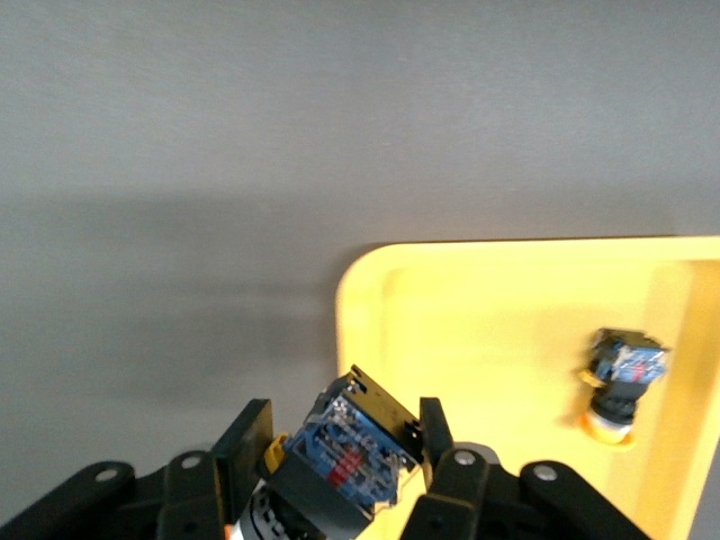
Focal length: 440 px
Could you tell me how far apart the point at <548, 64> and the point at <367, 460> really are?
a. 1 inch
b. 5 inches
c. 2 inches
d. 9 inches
d. 9 inches
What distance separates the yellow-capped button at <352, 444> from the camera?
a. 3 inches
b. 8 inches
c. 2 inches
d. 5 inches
d. 5 inches
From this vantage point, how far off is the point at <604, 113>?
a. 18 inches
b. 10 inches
b. 10 inches
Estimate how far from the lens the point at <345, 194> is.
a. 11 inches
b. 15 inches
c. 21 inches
a. 11 inches
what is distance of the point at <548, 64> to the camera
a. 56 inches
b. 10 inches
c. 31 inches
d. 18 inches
b. 10 inches
